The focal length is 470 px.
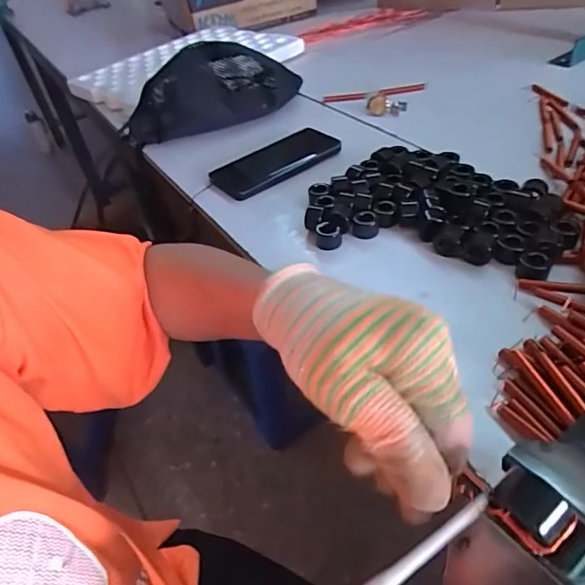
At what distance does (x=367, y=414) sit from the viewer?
0.20 meters

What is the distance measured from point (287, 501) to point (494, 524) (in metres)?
0.93

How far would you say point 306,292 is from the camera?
247 millimetres

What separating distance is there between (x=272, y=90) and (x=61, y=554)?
2.293ft

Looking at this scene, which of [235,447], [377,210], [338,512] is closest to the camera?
[377,210]

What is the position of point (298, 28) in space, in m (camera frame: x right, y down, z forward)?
(0.015, -0.649, 1.161)

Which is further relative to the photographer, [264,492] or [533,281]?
[264,492]

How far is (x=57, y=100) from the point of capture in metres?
2.00

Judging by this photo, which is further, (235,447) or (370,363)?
(235,447)

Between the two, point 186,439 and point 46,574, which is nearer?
point 46,574

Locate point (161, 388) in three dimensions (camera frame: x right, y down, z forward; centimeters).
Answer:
(-34.6, 25.4, 125.2)

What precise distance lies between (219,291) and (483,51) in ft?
2.51

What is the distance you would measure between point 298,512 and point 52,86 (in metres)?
1.94

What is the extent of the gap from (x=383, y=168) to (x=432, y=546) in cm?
42.6

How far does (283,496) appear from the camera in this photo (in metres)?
1.05

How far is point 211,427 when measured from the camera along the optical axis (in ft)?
3.93

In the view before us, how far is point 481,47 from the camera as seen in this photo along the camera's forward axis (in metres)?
0.84

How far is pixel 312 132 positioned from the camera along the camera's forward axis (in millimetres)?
649

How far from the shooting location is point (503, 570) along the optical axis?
0.19m

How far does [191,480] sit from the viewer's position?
1.09m

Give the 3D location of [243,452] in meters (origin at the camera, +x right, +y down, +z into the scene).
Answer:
(-0.117, 0.382, 1.129)

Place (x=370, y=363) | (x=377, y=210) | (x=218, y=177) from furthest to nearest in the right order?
(x=218, y=177)
(x=377, y=210)
(x=370, y=363)

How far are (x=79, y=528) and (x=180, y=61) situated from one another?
0.69 m
